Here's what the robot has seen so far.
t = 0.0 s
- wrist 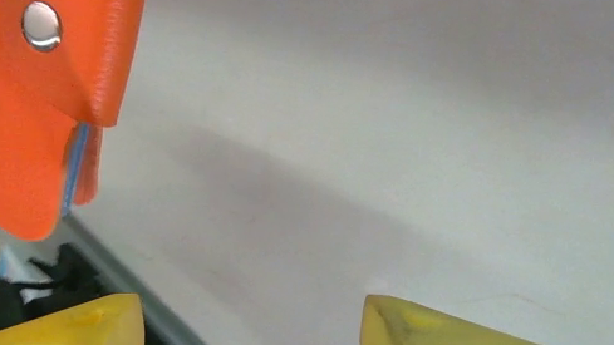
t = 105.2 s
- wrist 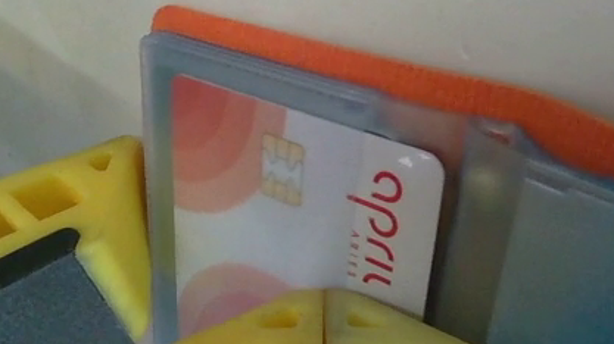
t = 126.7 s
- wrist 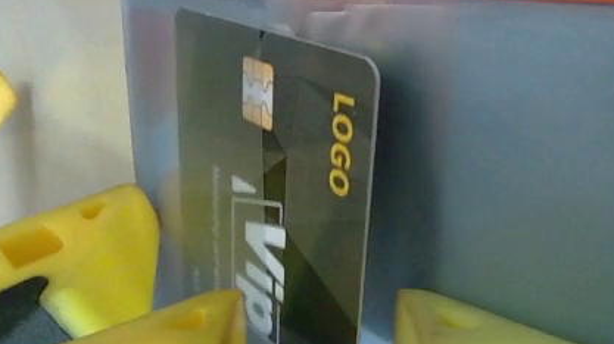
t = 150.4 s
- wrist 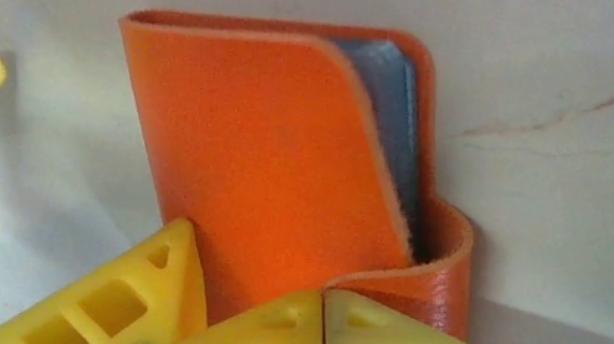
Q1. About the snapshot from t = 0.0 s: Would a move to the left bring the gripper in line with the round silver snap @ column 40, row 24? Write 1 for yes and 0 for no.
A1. 1

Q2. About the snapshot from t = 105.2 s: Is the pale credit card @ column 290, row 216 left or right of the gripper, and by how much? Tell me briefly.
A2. Estimate: 0.5 centimetres left.

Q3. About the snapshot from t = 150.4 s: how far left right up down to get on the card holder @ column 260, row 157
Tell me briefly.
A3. The offset is 1.2 centimetres left and 1.6 centimetres up.

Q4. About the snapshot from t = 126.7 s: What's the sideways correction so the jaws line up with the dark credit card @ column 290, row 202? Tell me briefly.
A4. 0.6 centimetres left.

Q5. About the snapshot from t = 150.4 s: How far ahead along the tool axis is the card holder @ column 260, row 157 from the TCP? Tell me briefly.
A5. Roughly 2.4 centimetres.

